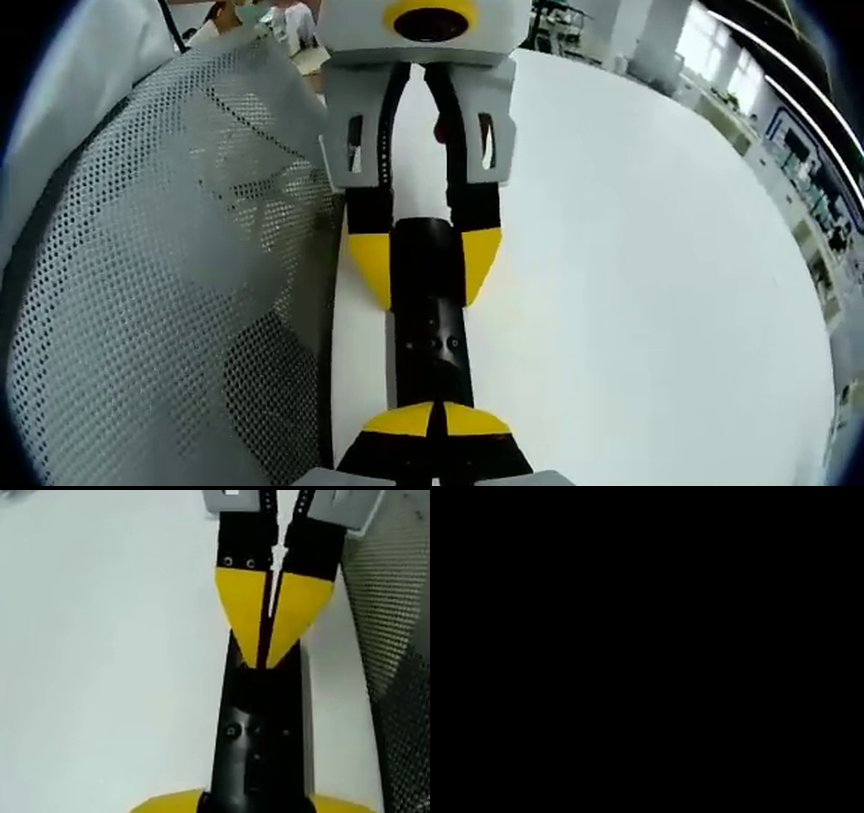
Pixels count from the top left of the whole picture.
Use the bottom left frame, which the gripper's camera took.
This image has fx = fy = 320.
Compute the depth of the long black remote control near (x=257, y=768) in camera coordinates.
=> 122 mm.
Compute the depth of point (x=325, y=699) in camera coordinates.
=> 156 mm.
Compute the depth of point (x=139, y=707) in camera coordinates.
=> 167 mm.
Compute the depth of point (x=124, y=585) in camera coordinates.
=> 232 mm.
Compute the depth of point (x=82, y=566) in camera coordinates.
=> 257 mm.
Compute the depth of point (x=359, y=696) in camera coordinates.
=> 154 mm.
